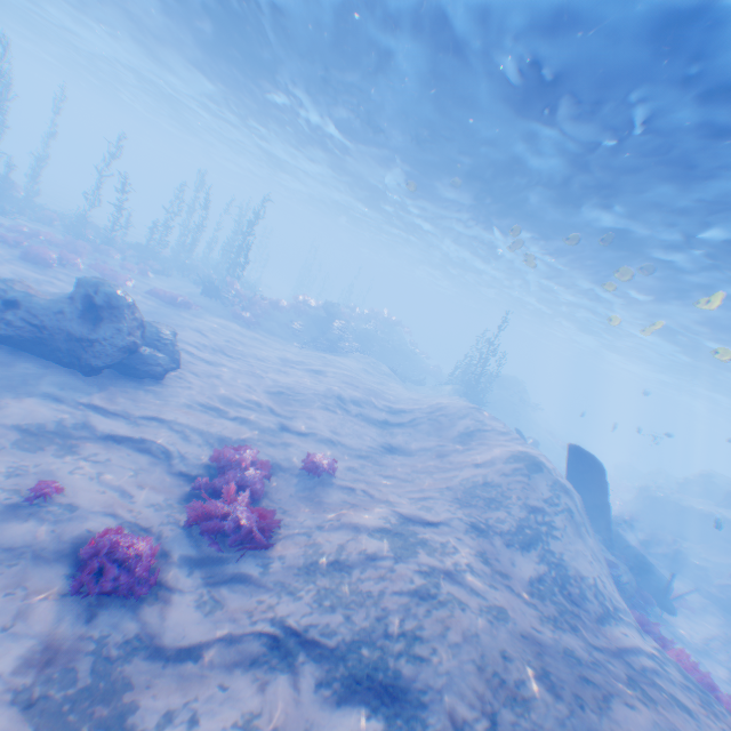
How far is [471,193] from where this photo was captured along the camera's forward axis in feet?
65.1

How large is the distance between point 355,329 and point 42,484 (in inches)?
1103

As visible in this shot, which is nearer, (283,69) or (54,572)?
(54,572)

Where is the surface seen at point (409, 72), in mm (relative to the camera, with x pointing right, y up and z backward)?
(1500, 9994, -12469)

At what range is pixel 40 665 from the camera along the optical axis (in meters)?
4.25

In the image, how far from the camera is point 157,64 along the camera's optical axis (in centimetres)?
2506

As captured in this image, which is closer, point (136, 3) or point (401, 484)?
point (401, 484)

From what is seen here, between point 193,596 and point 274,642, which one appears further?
point 193,596

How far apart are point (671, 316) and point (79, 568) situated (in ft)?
98.3

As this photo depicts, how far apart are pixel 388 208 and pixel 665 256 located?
21.2 m

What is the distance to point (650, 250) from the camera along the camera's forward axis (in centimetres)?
1612

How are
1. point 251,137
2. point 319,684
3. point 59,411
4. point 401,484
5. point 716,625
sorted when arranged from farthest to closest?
point 251,137 > point 716,625 > point 401,484 > point 59,411 > point 319,684

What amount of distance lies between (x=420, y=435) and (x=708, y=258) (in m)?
13.4

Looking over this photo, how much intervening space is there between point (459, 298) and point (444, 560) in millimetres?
70814

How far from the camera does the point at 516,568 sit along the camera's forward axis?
311 inches

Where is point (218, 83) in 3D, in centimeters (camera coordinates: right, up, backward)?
(-914, 1752, -2275)

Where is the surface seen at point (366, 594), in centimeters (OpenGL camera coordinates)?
(1, -393, -627)

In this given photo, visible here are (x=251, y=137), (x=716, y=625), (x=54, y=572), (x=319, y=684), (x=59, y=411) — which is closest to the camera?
(x=319, y=684)

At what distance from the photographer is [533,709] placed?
479 centimetres

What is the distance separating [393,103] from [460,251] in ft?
68.0

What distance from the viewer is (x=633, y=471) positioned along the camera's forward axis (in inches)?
1762

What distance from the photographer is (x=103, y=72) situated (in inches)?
1401

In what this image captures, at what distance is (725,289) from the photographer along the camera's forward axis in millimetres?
16156
